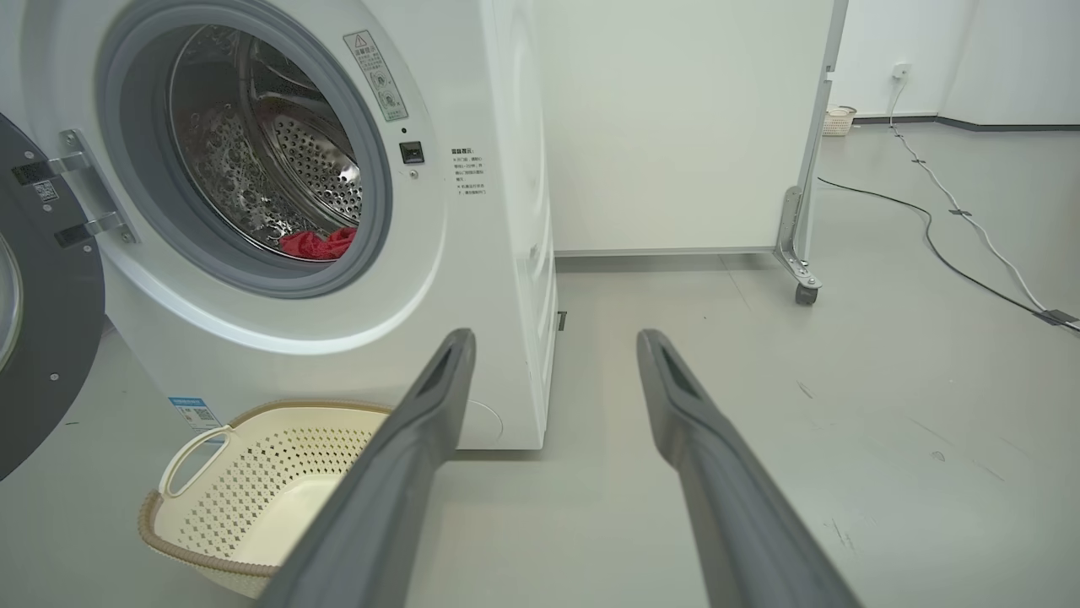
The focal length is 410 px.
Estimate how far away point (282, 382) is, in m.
0.556
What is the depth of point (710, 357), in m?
0.787
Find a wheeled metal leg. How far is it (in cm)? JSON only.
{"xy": [807, 288], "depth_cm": 87.7}
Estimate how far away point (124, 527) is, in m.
0.571
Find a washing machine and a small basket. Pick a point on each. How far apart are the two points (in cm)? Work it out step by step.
Washing machine: at (275, 150), depth ≈ 73.5 cm
Small basket: at (226, 524), depth ≈ 51.5 cm
Gap in the image plane ≈ 58.3 cm
Depth gap = 73.5 - 51.5 = 22.0 cm
Total distance = √(gap in the image plane² + depth gap²) = √(58.3² + 22.0²) = 62.3 cm
